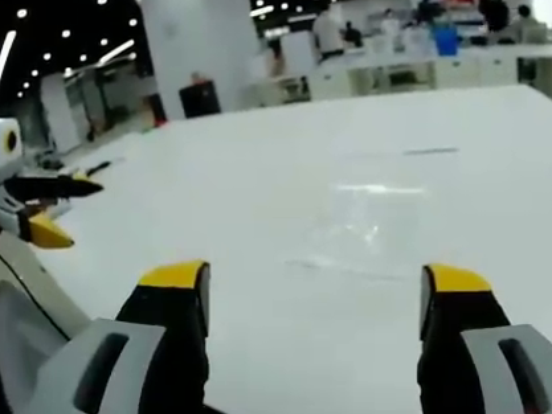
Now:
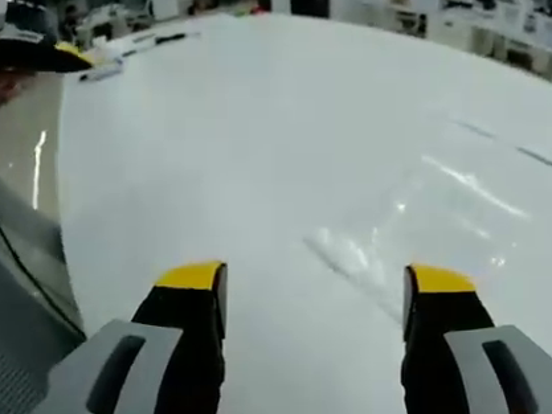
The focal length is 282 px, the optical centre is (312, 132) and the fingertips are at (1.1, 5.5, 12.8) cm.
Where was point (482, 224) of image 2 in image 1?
[398, 215]
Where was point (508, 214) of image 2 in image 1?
[419, 201]
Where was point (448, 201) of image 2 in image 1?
[368, 208]
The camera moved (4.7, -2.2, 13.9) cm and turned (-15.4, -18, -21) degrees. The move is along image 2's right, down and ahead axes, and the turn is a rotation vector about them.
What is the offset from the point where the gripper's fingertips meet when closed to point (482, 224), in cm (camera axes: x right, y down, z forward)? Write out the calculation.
Match in image 1: (398, 215)
Lens distortion: too large to triangulate
Depth ≈ 25.8 cm
Right of the camera ≈ 18.8 cm
Down from the camera ≈ 10.1 cm
From the fingertips = (right, down, depth) − fingertips = (18.8, 10.1, 25.8) − (1.1, 5.5, 12.8) = (17.7, 4.6, 13.0) cm
Would the fingertips close on that exact spot? no
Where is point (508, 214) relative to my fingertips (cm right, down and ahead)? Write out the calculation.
Match in image 1: (419, 201)
Lens distortion: too large to triangulate
Depth ≈ 26.4 cm
Right of the camera ≈ 23.3 cm
Down from the camera ≈ 9.7 cm
From the fingertips = (right, down, depth) − fingertips = (23.3, 9.7, 26.4) − (1.1, 5.5, 12.8) = (22.2, 4.2, 13.6) cm
Would the fingertips close on that exact spot? no
